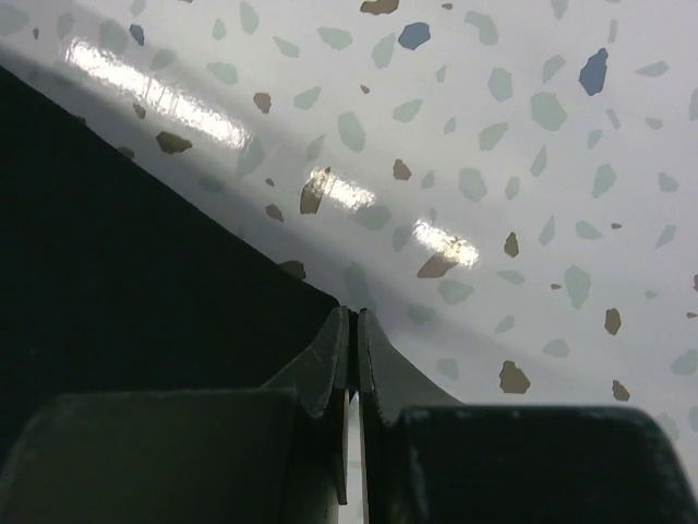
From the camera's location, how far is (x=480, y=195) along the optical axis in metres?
0.217

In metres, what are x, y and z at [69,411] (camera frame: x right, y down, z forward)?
(-0.023, 0.011, 0.033)

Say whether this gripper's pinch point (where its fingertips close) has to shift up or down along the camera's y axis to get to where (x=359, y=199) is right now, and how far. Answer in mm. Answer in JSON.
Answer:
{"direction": "up", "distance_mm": 54}

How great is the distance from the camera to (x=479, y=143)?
214 mm

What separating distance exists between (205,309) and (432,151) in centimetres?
13.2

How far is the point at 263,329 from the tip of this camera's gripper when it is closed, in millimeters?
54

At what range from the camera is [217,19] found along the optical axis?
21.5 centimetres

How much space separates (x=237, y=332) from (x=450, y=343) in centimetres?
11.0

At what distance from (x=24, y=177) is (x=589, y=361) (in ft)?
0.924

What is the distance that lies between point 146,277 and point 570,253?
0.202m

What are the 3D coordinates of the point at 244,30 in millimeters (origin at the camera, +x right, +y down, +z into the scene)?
(-57, -120, 214)

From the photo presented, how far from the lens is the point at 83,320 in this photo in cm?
17.5

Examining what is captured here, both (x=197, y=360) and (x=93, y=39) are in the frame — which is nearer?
(x=197, y=360)

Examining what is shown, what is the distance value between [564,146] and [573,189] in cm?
2.2

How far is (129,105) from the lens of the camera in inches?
8.75

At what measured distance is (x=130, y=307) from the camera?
0.584ft

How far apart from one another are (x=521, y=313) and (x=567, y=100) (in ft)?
0.355

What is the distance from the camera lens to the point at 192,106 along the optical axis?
220 millimetres

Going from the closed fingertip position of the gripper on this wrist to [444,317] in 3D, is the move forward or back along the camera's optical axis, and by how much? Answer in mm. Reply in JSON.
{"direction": "forward", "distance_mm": 76}

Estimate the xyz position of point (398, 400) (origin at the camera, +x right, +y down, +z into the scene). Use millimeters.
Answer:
(7, 23, 75)

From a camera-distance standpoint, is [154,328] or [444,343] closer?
[154,328]

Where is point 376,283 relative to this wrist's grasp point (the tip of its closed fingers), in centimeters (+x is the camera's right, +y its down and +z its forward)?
(1.1, -1.0, 7.6)

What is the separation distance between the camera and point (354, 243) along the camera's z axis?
8.79 inches

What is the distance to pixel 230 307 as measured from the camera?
186mm

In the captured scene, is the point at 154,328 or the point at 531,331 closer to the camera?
the point at 154,328
